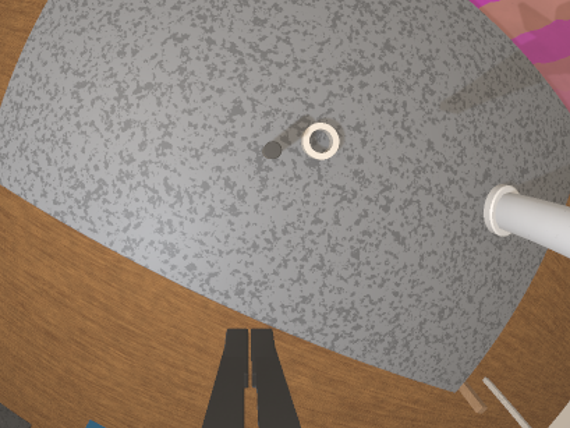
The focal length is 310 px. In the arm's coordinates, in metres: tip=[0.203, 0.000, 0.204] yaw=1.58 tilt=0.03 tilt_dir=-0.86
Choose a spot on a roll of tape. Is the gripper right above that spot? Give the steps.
Roll of tape: at (328, 133)
Going straight down, the gripper lands at: (253, 213)
Error right in the picture ≈ 0.100 m
Error up in the picture ≈ 0.112 m
Picture right, in the arm's axes = (cos(yaw), sin(yaw)) = (cos(1.58), sin(1.58)) = (-0.009, 1.000)
Picture up, in the arm's axes = (-sin(yaw), cos(yaw)) = (-1.000, -0.009)
Move = error right × picture right + error up × picture up = 0.100 × (-0.009, 1.000) + 0.112 × (-1.000, -0.009) = (-0.113, 0.099) m
Target = tip + move = (0.203, 0.000) + (-0.113, 0.099) = (0.090, 0.099) m
Length of the move = √((-0.113)² + 0.099²) = 0.150 m
Lined up (within 0.02 m)? 0.150 ≥ 0.02, so no
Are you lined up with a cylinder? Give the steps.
Cylinder: at (272, 149)
Going straight down, the gripper lands at: (253, 213)
Error right in the picture ≈ 0.022 m
Error up in the picture ≈ 0.086 m
Picture right, in the arm's axes = (cos(yaw), sin(yaw)) = (cos(1.58), sin(1.58)) = (-0.009, 1.000)
Picture up, in the arm's axes = (-sin(yaw), cos(yaw)) = (-1.000, -0.009)
Move = error right × picture right + error up × picture up = 0.022 × (-0.009, 1.000) + 0.086 × (-1.000, -0.009) = (-0.086, 0.021) m
Target = tip + move = (0.203, 0.000) + (-0.086, 0.021) = (0.117, 0.021) m
Length of the move = √((-0.086)² + 0.021²) = 0.089 m
Lined up (within 0.02 m)? 0.089 ≥ 0.02, so no
